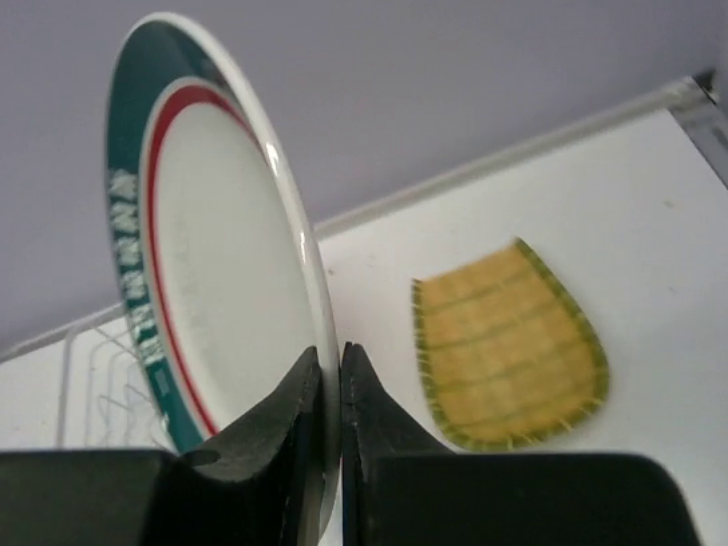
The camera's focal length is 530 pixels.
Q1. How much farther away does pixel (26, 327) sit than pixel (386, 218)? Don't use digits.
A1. One hundred forty-three millimetres

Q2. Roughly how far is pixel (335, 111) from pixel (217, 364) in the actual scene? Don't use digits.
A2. Four hundred nineteen millimetres

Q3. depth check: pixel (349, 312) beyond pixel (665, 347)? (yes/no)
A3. Yes

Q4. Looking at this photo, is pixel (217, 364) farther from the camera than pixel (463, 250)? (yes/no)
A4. No

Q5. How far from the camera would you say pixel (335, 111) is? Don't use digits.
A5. Five hundred ninety-five millimetres

